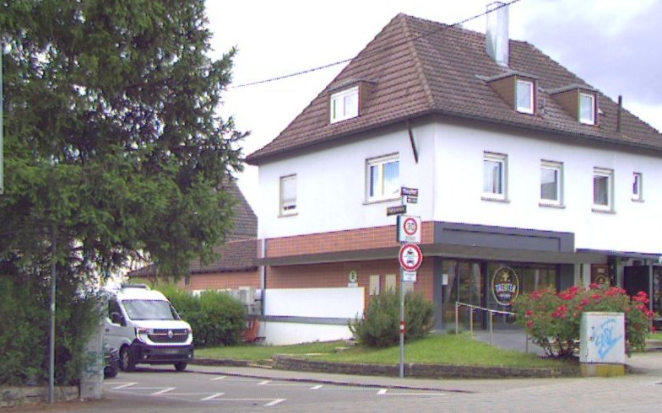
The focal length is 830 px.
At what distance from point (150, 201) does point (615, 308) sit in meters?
11.0

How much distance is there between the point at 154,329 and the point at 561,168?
590 inches

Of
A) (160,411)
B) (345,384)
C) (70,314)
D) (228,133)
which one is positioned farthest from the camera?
(345,384)

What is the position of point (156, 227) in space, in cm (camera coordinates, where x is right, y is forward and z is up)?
(-246, 1155, -26)

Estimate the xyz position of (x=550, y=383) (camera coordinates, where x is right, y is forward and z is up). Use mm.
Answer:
(3841, 15661, -3082)

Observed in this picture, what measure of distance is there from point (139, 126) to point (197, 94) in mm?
1940

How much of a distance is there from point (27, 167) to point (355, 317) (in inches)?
590

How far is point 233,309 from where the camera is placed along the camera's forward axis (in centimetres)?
3194

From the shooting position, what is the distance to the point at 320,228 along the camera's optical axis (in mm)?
30191

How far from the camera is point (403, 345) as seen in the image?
69.6 feet

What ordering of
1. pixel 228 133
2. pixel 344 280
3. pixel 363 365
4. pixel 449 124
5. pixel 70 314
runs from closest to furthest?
pixel 70 314, pixel 228 133, pixel 363 365, pixel 449 124, pixel 344 280

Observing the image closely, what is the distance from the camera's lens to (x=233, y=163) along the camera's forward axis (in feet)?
44.5

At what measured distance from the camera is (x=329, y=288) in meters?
29.6

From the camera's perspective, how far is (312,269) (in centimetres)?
3034

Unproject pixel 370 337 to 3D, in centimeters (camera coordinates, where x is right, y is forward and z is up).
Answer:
(103, 2346, -350)

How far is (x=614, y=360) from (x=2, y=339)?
12433 millimetres

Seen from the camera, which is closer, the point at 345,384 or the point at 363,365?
the point at 345,384

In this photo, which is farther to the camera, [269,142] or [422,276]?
[269,142]

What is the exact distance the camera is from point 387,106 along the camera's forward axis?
28189 millimetres

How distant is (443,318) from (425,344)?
11.2ft

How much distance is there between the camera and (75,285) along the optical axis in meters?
12.5

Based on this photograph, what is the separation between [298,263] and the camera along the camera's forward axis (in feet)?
102
